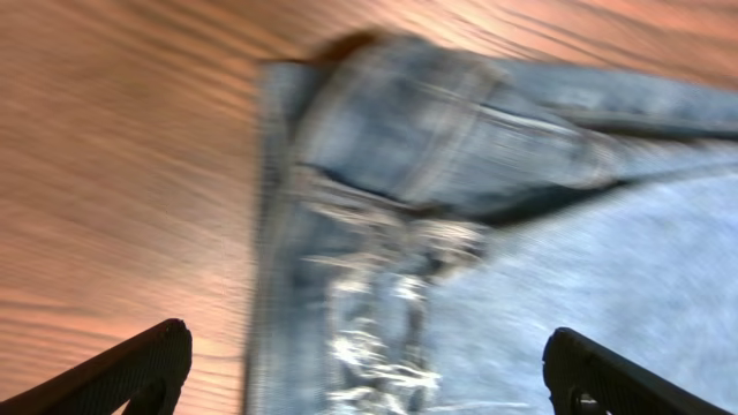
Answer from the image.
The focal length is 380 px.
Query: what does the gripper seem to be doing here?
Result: probably handling or folding clothing
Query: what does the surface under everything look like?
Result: it's reddish-brown with streaky wood grain.
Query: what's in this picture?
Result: a blurry close-up of a blue denim-like garment with frayed, pale patches lying on a wooden surface, with two dark gripper tips at the bottom edge.
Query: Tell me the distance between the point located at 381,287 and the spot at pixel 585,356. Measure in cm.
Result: 13.6cm
